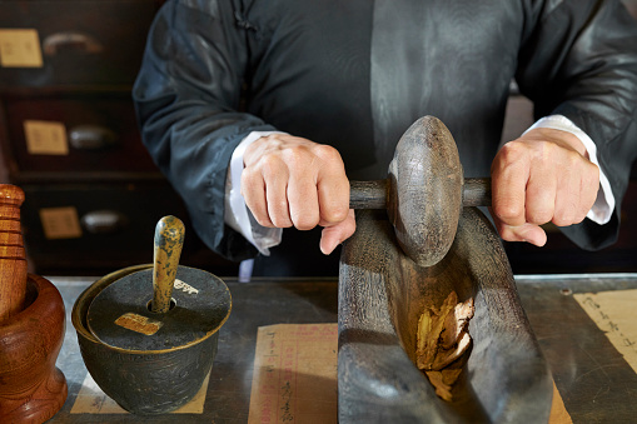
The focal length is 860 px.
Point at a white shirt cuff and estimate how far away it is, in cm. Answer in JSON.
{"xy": [238, 201], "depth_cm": 96.7}
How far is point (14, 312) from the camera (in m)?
0.774
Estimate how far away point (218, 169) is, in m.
0.963
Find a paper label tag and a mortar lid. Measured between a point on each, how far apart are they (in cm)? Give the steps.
Paper label tag: at (139, 323), depth ≈ 78.9 cm
Mortar lid: at (153, 328), depth ≈ 78.5 cm
Gap in the image plane ≈ 1.4 cm
Depth gap = 78.9 − 78.5 = 0.4 cm
Straight-line distance = √(gap in the image plane² + depth gap²) = √(1.4² + 0.4²) = 1.5 cm
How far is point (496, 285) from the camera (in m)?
0.769
